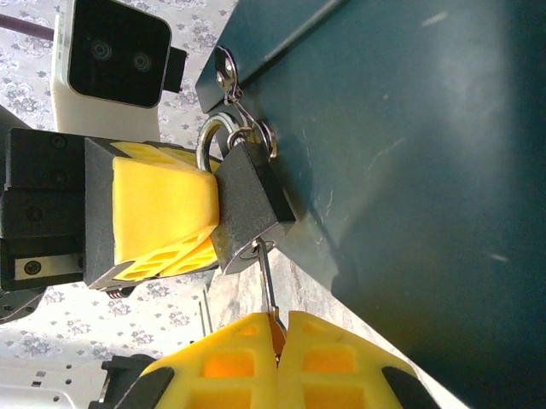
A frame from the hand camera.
<question>How much greater is the camera distance to pixel (x=107, y=253) than to pixel (x=270, y=307)? Use cm. Reply in plain English.</question>
<answer>The depth of pixel (x=107, y=253) exceeds that of pixel (x=270, y=307) by 2.3 cm.</answer>
<question>Less than 100 cm from the camera: is that where pixel (x=82, y=322) is? Reply YES or NO.</question>
<answer>YES</answer>
<question>How far off is pixel (x=188, y=26) from whoever took this picture? Use cm. Reply in plain English.</question>
<answer>The picture puts pixel (x=188, y=26) at a depth of 63.3 cm.</answer>
<question>Quick one: depth of pixel (x=175, y=252)? Use cm. Reply in plain English.</question>
<answer>The camera is separated from pixel (x=175, y=252) by 11.9 cm.</answer>
